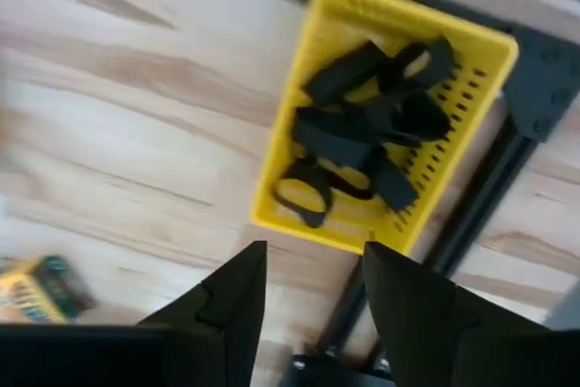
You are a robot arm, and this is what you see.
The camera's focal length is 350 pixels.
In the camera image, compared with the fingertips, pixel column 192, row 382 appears lower.
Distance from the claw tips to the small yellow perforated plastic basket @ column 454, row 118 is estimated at 16.1 cm.
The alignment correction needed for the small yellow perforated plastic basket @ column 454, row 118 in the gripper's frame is 9.8 cm to the right and 2.4 cm up.
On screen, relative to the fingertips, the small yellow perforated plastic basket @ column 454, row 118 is higher.
